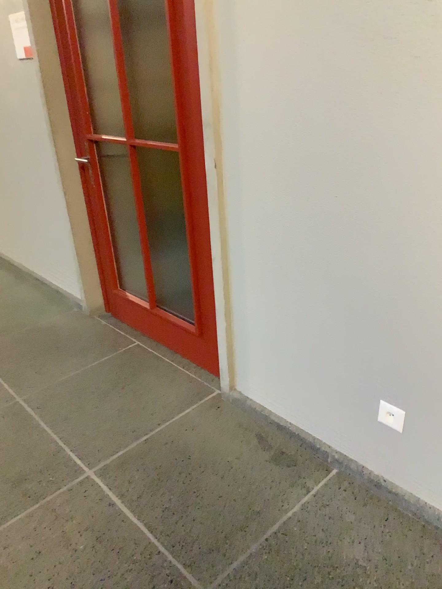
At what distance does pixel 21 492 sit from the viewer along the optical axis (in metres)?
1.84

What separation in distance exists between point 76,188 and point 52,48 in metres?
0.72

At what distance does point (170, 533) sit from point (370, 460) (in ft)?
2.41

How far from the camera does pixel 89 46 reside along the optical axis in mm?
2350

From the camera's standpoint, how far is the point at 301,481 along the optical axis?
5.93 ft

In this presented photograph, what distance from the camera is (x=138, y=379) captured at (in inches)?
96.7

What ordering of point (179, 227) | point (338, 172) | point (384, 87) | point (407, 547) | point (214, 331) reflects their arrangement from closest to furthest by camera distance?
point (384, 87), point (338, 172), point (407, 547), point (214, 331), point (179, 227)

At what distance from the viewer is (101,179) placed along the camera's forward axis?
110 inches

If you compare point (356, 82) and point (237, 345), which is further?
point (237, 345)

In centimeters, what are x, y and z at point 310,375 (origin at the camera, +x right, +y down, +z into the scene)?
(34, 32, 182)

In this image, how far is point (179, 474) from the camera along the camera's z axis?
1873mm

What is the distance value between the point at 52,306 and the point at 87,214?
0.80 m

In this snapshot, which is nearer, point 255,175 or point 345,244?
point 345,244

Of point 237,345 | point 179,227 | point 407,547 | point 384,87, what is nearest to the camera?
point 384,87

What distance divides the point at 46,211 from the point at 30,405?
137 centimetres

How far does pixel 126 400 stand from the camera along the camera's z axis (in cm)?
231

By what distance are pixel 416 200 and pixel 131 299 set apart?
189 centimetres

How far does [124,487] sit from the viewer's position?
6.00 feet

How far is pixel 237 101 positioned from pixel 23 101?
1.87m

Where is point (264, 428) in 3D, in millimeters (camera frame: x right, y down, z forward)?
(188, 588, 2059)

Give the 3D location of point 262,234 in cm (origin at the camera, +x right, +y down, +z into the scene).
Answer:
(15, -19, 177)

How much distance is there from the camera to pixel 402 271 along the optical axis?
1.39 m

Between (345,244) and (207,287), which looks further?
(207,287)
